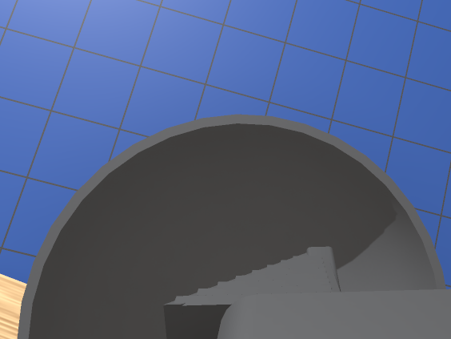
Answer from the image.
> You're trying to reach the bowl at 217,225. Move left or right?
left
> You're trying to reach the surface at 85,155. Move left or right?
left
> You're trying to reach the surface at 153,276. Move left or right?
left
